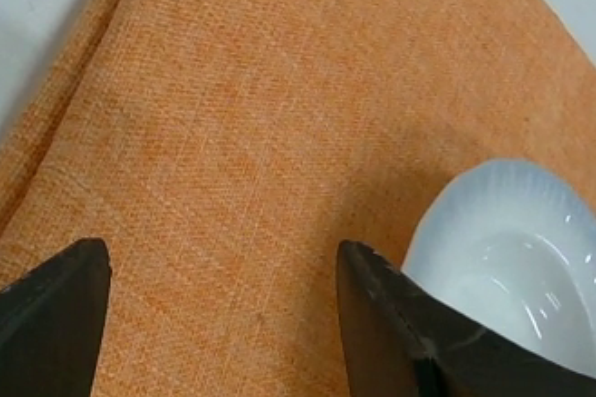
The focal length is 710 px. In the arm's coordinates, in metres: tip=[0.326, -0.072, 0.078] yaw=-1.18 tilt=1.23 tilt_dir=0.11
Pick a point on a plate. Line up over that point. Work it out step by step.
Plate: at (519, 278)
Going straight down, the gripper lands at: (90, 282)
Error right in the picture ~ 0.194 m
Error up in the picture ~ 0.012 m
Picture right, in the arm's axes = (cos(yaw), sin(yaw)) = (cos(-1.18), sin(-1.18)) = (0.381, -0.925)
Picture up, in the arm's axes = (-sin(yaw), cos(yaw)) = (0.925, 0.381)
Move = error right * picture right + error up * picture up = 0.194 * (0.381, -0.925) + 0.012 * (0.925, 0.381) = (0.085, -0.175) m
New position = tip + move = (0.326, -0.072) + (0.085, -0.175) = (0.411, -0.247) m
Length of the move = sqrt(0.085**2 + (-0.175)**2) = 0.195 m
Lined up already (within 0.02 m)? 0.195 >= 0.02, so no
